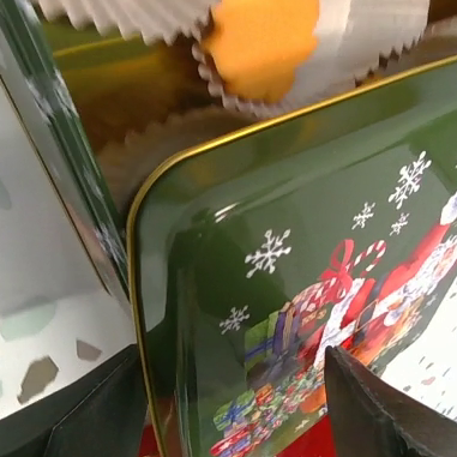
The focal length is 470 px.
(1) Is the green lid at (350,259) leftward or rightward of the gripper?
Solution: right
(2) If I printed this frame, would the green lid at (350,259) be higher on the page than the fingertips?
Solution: yes
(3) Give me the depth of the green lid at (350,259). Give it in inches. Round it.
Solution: 5
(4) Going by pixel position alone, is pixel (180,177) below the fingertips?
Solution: no
